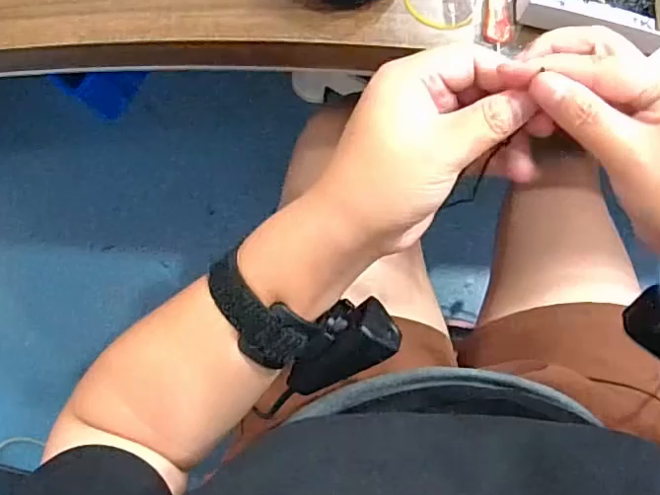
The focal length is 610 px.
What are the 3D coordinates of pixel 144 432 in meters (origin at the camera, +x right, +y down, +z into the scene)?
(-0.103, 0.100, 0.313)

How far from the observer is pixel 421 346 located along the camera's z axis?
0.516 m

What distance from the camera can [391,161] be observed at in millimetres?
263

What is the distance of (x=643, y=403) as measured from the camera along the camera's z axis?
18.30 inches

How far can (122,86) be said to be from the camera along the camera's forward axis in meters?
1.126

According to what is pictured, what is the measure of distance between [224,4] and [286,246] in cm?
17.0

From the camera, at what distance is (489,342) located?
52.3 centimetres

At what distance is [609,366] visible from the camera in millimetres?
481

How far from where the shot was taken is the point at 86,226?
114.1 cm

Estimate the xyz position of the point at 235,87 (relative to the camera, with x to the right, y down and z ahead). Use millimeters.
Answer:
(-183, -302, 1121)

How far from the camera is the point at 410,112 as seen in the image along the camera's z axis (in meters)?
0.263

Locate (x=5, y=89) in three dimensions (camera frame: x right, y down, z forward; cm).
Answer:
(-67.8, -32.4, 110.3)

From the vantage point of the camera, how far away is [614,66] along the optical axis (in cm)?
23.9
